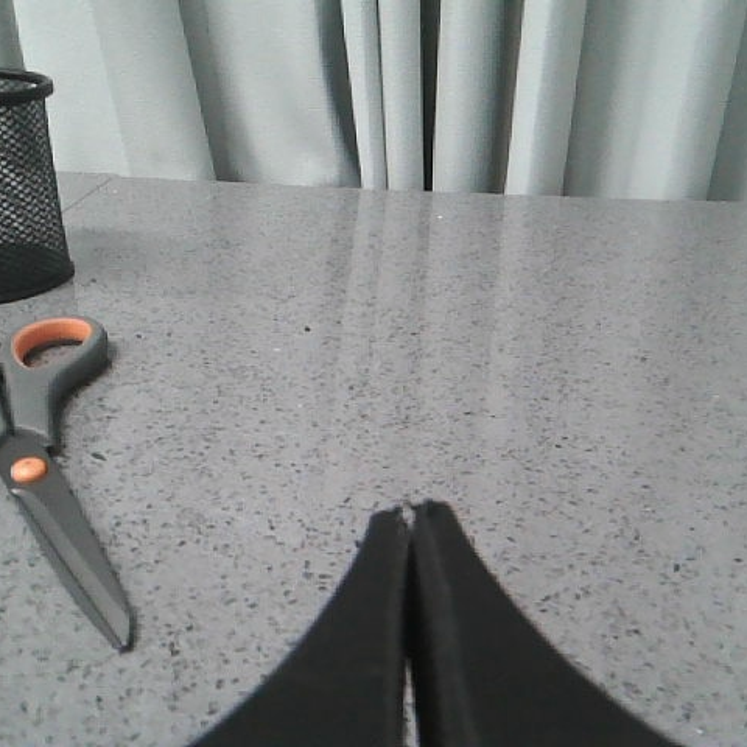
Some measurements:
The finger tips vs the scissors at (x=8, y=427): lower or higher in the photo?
In the photo, the finger tips appear lower than the scissors at (x=8, y=427).
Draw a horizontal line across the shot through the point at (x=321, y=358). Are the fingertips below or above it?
The fingertips appear below the point at (x=321, y=358) in the shot.
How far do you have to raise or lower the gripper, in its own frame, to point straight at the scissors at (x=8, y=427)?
Shift 1.7 inches down.
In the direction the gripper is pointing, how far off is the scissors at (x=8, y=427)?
Around 5.6 inches to go.
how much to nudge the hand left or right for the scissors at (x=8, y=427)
It comes to 5.4 inches to the left.
